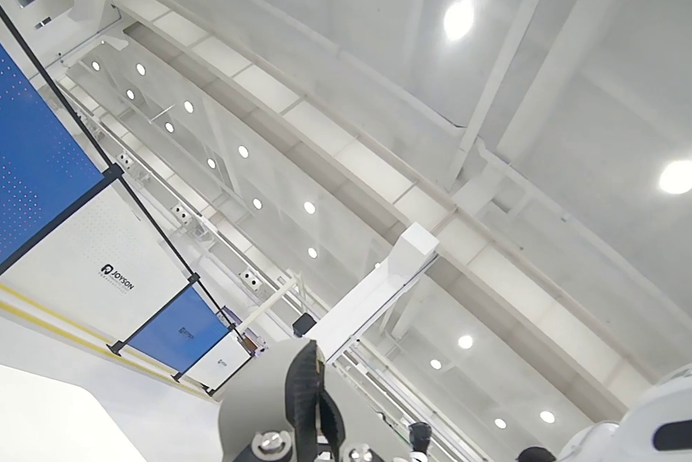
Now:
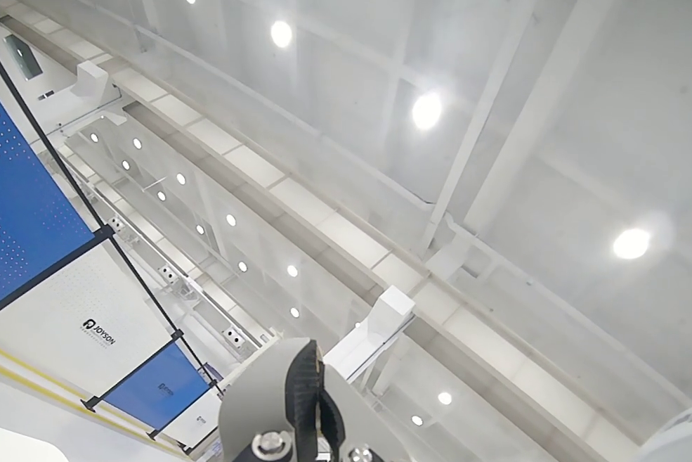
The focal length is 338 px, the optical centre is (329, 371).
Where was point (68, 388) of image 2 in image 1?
[93, 333]
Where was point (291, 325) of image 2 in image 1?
[309, 266]
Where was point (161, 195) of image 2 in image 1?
[169, 126]
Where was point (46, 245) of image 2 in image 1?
[57, 189]
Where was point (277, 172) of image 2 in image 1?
[291, 95]
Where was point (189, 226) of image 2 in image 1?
[200, 160]
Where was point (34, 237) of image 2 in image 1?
[44, 181]
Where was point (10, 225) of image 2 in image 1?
[20, 169]
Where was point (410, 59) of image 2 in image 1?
out of view
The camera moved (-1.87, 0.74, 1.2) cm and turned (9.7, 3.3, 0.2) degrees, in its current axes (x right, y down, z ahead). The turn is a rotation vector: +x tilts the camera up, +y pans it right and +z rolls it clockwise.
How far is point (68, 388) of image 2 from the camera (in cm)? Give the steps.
In image 1: (93, 333)
Lens distortion: too large to triangulate
Estimated depth ≈ 270.8 cm
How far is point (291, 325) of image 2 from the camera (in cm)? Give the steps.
In image 1: (309, 266)
Lens distortion: small
Without the rotation = (309, 266) rotated by (-9.7, -3.3, -0.2) degrees = (290, 326)
Disparity in x = 290 - 291 = -1 px, too small to triangulate
Estimated depth ≈ 741.3 cm
